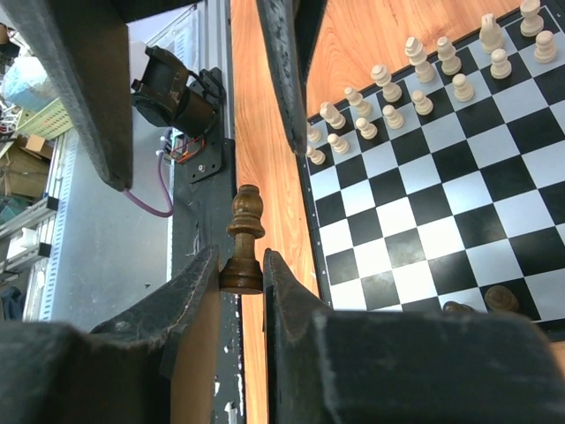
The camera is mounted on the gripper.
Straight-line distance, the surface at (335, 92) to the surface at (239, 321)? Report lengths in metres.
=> about 0.303 m
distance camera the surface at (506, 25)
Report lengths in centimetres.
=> about 36.3 cm
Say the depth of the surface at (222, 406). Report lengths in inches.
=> about 16.9 in
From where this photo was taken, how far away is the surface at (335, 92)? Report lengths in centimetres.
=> about 47.4 cm
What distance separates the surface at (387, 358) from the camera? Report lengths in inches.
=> about 1.3 in
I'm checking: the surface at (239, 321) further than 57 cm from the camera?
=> no
